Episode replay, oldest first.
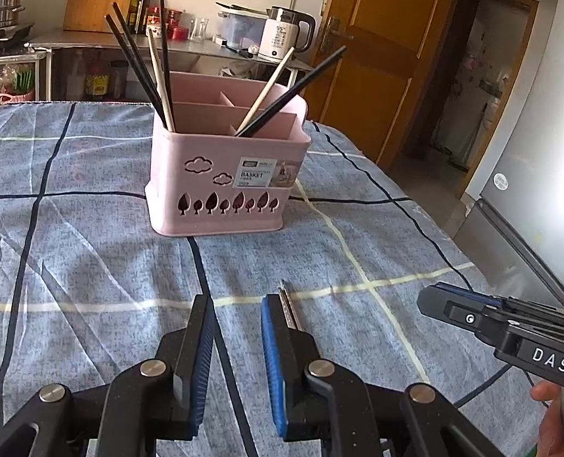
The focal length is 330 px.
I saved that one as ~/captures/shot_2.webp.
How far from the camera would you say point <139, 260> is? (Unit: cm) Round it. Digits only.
27
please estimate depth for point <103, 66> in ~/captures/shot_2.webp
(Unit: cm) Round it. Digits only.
124
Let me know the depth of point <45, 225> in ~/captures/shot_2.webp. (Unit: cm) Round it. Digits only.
26
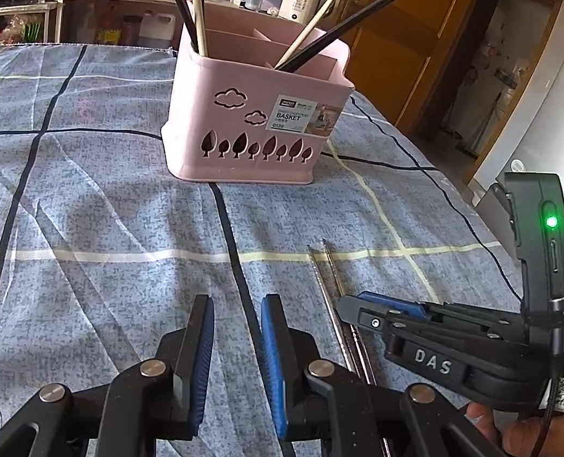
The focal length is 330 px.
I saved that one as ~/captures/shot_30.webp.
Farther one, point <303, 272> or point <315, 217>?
point <315, 217>
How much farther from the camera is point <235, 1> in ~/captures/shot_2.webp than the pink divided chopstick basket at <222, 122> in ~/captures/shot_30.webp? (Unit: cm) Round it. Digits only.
113
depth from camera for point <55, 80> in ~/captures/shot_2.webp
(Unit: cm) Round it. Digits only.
100
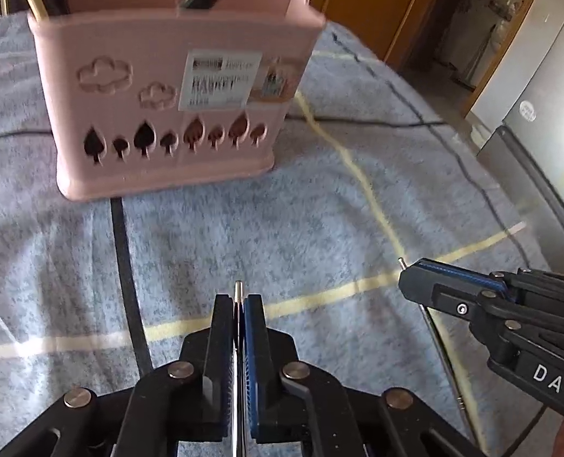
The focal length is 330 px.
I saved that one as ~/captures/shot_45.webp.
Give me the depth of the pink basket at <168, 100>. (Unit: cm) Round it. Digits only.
15
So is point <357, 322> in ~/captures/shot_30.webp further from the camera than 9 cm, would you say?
yes
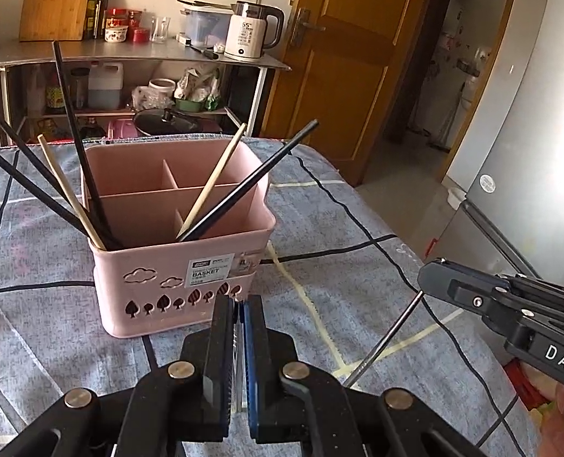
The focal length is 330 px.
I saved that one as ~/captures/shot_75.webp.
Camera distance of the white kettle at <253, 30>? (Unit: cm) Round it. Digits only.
109
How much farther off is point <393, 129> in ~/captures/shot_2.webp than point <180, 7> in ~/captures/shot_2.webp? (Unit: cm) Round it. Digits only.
55
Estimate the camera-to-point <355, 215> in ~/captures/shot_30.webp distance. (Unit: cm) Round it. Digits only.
32
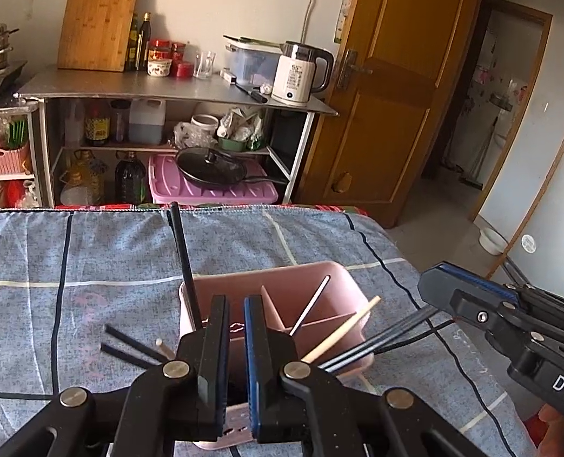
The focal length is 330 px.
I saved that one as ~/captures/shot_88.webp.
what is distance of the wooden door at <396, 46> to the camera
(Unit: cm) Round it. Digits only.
130
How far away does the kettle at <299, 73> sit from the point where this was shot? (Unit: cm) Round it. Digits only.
113
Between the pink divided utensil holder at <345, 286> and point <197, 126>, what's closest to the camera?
pink divided utensil holder at <345, 286>
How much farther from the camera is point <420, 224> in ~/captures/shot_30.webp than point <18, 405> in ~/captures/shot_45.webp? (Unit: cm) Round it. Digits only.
25
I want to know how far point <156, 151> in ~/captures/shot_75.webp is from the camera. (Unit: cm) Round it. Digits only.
27
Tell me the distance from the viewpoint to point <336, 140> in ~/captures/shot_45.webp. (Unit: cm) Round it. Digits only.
27
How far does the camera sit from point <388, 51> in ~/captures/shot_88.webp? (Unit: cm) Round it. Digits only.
130
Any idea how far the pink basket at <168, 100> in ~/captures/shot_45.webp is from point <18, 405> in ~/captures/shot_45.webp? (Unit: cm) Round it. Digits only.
16
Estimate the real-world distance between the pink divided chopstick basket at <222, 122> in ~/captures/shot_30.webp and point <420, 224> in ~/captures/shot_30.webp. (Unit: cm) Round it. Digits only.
24
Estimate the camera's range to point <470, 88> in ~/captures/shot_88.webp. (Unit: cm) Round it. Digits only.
279
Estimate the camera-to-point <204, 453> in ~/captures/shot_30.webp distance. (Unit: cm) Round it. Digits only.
13
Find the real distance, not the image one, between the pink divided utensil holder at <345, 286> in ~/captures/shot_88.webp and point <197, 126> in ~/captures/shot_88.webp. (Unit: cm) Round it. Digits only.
132
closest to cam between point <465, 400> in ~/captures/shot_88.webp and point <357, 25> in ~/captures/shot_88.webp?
point <465, 400> in ~/captures/shot_88.webp
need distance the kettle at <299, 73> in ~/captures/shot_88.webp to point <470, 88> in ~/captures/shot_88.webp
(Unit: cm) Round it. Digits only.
265
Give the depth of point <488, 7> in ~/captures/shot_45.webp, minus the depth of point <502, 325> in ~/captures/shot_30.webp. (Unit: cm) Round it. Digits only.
228
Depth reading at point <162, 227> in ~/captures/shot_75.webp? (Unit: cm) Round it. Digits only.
26
